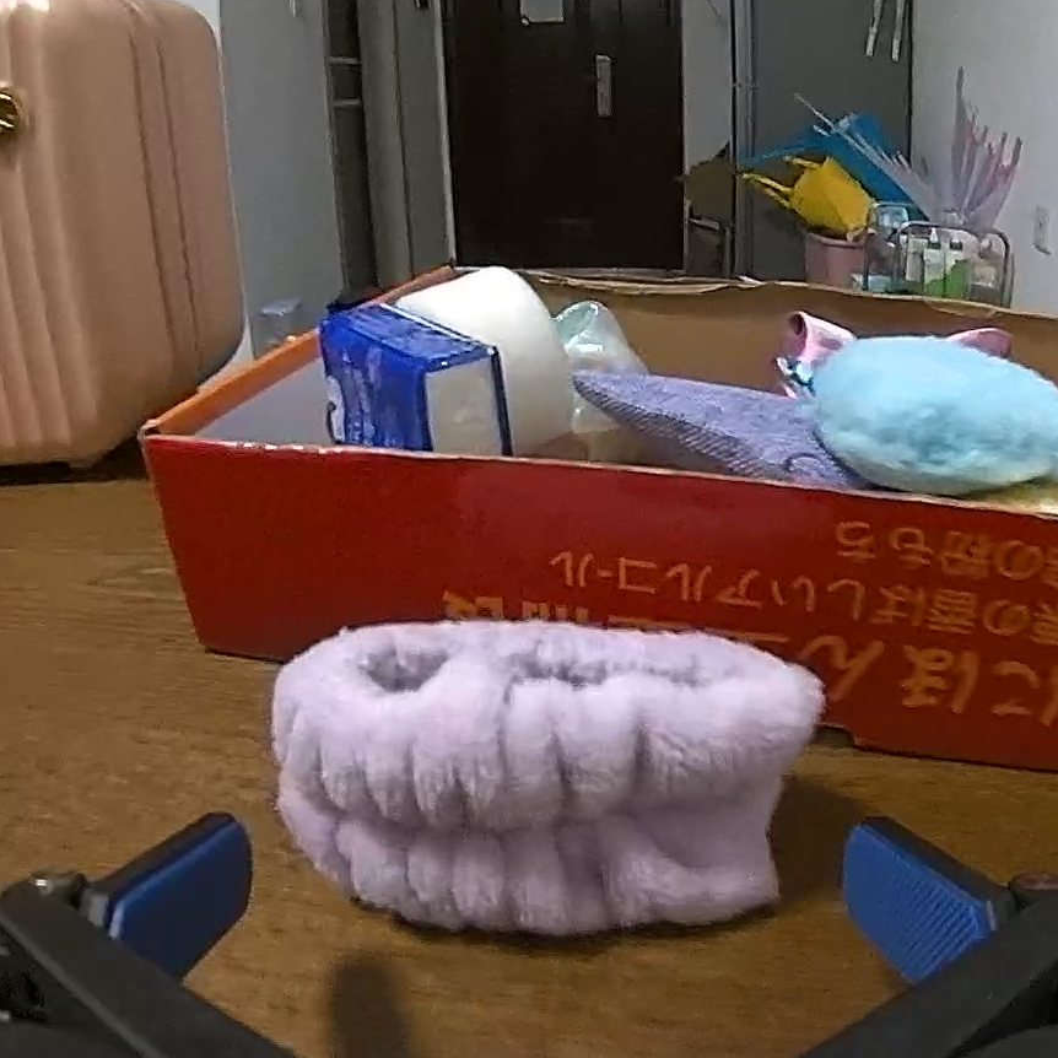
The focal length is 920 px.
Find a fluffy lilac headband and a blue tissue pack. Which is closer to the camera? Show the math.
Fluffy lilac headband: at (543, 778), depth ~ 15.2 cm
Blue tissue pack: at (401, 392), depth ~ 22.1 cm
Compare the depths: 15.2 < 22.1
Closer to the camera: fluffy lilac headband
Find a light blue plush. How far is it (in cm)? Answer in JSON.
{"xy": [954, 435], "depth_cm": 21.6}
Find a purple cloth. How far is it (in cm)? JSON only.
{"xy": [708, 428], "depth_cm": 28.6}
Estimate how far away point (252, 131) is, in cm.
245.1
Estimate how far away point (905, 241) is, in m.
1.655
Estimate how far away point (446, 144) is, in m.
4.298
